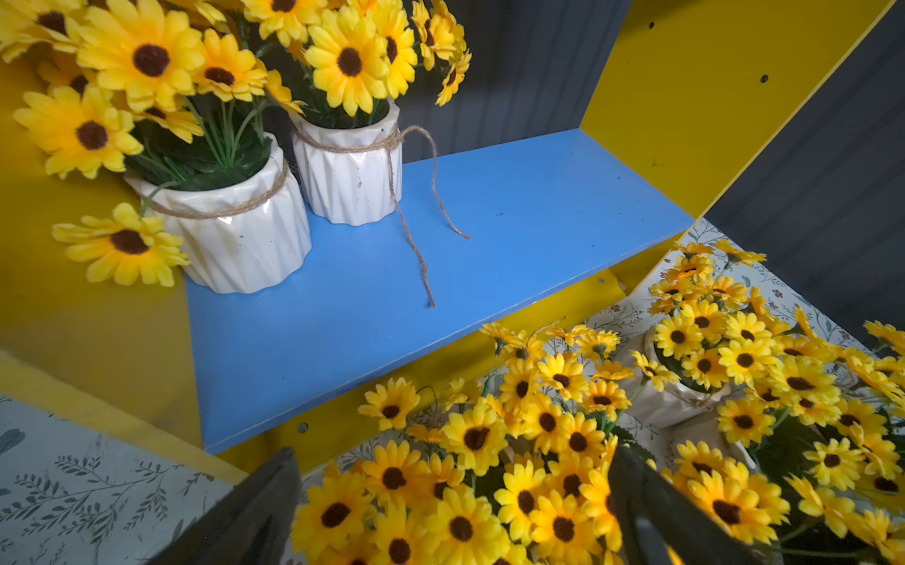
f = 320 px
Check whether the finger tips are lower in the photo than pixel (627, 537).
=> No.
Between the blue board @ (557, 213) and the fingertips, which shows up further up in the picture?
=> In the picture, the blue board @ (557, 213) appears further up.
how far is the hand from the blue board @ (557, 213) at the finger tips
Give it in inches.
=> That's about 11.8 inches.
